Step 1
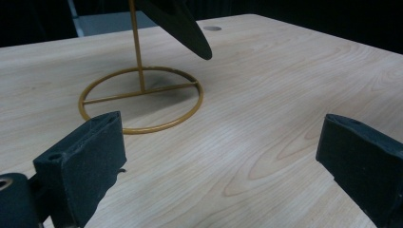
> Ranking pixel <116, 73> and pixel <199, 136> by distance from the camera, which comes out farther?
It would be pixel <116, 73>.
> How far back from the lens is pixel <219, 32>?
520 mm from the camera.
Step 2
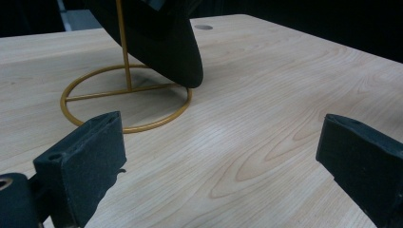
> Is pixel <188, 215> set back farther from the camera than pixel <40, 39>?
No
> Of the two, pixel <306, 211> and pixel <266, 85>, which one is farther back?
I think pixel <266, 85>.
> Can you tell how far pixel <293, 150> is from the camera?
The depth is 206 mm.
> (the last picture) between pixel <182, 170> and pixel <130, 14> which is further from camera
I'd go with pixel <130, 14>.
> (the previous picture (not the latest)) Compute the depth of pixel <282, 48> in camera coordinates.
The depth is 444 mm.
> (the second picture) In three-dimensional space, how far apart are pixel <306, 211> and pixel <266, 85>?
Just about 197 mm.
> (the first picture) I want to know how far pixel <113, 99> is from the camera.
I'd estimate 264 mm.
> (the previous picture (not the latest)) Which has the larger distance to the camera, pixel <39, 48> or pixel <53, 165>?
Pixel <39, 48>, it's more distant.
